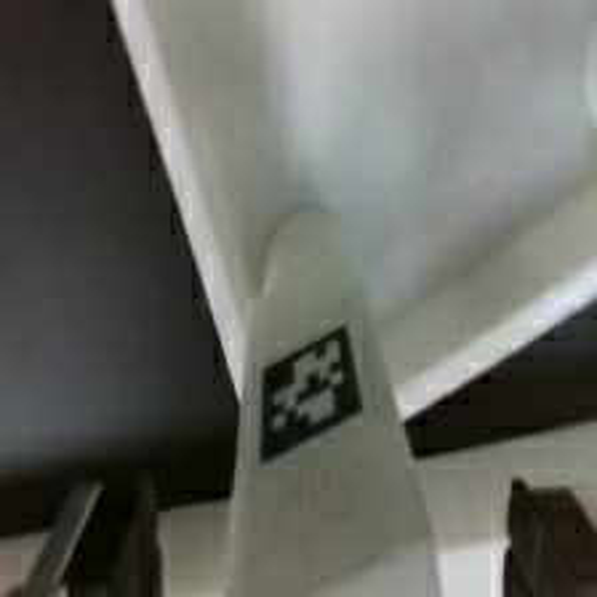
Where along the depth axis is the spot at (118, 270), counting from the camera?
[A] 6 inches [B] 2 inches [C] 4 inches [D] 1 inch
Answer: [A] 6 inches
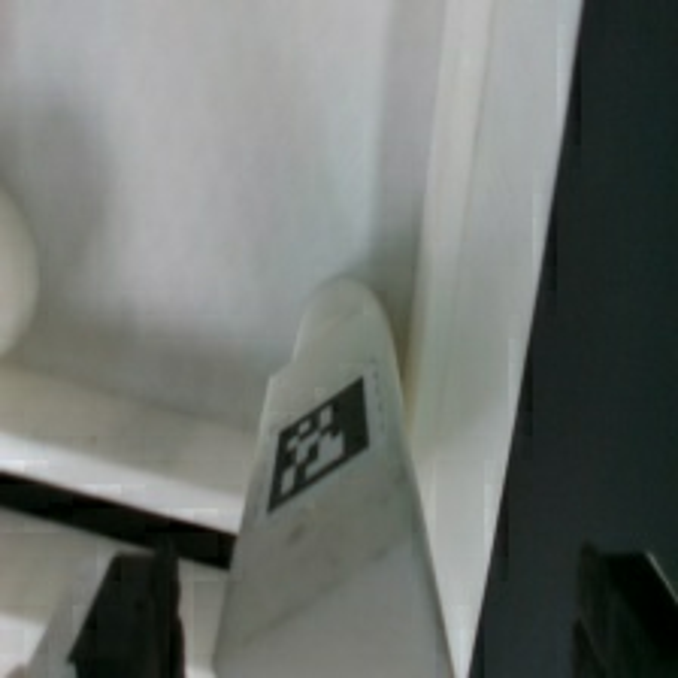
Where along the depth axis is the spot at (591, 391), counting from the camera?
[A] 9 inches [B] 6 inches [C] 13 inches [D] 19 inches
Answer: [B] 6 inches
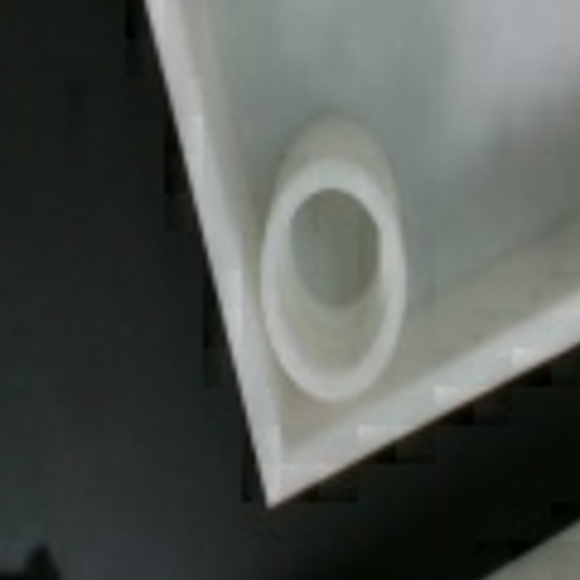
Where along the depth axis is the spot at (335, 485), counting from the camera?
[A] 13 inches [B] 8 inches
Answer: [B] 8 inches
